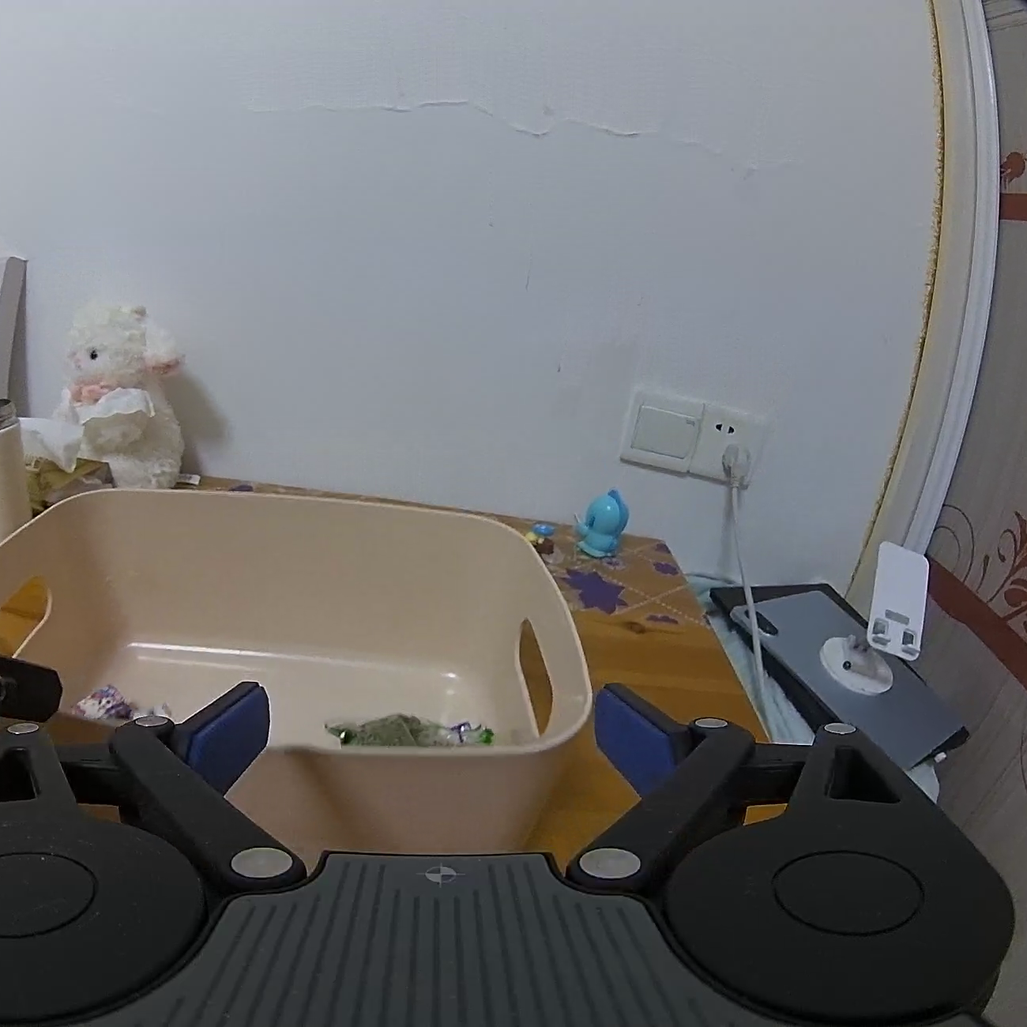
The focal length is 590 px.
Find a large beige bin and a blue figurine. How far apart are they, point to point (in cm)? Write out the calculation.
Large beige bin: pixel (357, 611), depth ≈ 37.4 cm
Blue figurine: pixel (599, 532), depth ≈ 59.0 cm
Offset across the image ≈ 22.2 cm
Depth offset = 59.0 - 37.4 = 21.6 cm
Total distance = √(offset across the image² + depth offset²) = √(22.2² + 21.6²) = 31.0 cm
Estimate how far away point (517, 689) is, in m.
0.31
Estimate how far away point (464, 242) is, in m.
0.55
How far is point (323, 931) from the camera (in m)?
0.05
